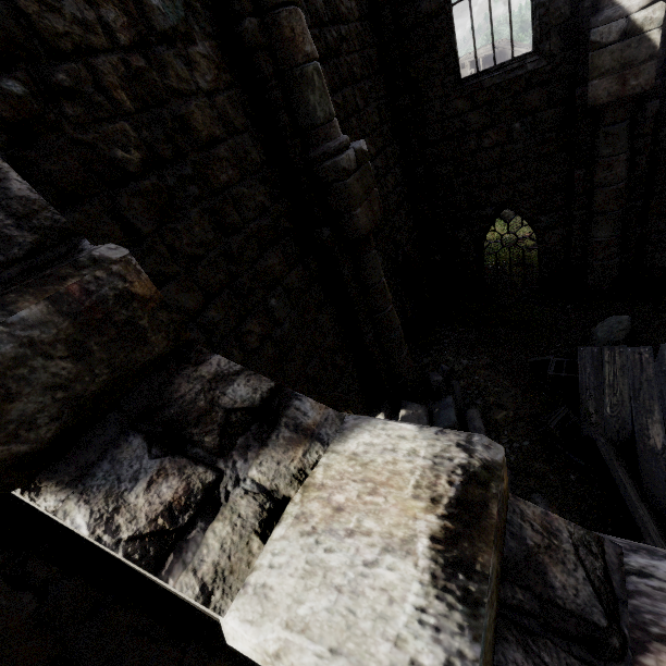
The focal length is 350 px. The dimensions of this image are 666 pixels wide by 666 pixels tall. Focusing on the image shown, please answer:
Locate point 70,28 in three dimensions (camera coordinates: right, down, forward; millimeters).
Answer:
(-2156, -2503, 2887)

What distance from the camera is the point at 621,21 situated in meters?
5.84

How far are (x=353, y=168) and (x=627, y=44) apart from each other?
217 inches

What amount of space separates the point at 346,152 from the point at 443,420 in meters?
5.21

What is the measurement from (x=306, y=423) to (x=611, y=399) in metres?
6.80

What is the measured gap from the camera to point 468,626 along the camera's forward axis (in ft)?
2.66

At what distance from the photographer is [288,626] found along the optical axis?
0.90 metres

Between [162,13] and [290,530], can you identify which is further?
[162,13]

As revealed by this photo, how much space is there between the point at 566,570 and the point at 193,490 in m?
1.29

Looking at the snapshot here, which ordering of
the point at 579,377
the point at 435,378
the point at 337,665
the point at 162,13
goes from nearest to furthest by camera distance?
the point at 337,665 < the point at 162,13 < the point at 579,377 < the point at 435,378

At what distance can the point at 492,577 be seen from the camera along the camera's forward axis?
940mm

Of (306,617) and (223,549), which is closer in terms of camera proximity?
(306,617)

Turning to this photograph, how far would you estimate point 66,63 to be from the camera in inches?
113

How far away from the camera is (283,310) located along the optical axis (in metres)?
5.20

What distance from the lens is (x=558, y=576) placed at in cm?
115

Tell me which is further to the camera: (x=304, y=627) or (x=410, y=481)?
(x=410, y=481)

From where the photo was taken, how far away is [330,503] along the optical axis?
3.74 feet

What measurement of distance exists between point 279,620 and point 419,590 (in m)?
0.38

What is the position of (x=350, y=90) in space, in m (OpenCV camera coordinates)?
(0.36, -4.76, 6.80)

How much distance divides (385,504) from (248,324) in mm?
3807

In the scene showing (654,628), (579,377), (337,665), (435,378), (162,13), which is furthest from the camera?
(435,378)

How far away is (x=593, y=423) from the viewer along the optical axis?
592cm

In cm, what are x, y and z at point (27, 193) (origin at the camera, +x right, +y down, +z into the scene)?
(-109, -50, 127)
